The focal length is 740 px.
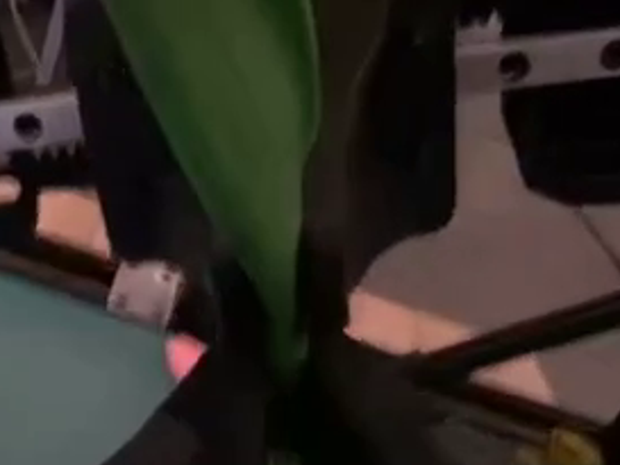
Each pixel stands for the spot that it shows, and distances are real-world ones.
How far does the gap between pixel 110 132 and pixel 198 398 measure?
0.235 ft

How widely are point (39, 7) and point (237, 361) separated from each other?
3.509 meters

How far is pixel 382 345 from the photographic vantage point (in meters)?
0.682

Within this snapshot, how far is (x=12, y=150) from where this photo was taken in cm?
15.0

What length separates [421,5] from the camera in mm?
130

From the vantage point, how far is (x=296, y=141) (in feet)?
0.272

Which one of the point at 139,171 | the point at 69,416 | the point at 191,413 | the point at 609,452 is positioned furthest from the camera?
the point at 609,452

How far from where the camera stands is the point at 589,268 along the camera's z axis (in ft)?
12.110

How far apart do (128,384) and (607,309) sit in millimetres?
356

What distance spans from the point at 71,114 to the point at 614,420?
2.014 ft

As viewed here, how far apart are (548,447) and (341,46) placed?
0.405 m

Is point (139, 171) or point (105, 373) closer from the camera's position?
point (139, 171)

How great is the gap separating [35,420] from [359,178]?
389 mm

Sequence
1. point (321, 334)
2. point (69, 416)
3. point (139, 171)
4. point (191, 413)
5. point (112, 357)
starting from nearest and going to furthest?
point (191, 413) → point (321, 334) → point (139, 171) → point (69, 416) → point (112, 357)

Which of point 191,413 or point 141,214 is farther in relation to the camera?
point 141,214

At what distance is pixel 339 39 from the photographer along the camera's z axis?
0.391 feet

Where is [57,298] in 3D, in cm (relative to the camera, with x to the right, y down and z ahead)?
(-19.3, 5.0, 54.3)

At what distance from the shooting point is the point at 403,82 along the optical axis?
13.3cm

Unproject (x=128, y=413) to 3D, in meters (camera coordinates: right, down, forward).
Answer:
(-0.123, 0.122, 0.484)

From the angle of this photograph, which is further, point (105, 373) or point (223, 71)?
point (105, 373)

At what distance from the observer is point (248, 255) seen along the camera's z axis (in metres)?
0.083

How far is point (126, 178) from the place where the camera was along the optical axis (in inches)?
5.40

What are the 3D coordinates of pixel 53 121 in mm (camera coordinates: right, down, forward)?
(-52, -23, 144)
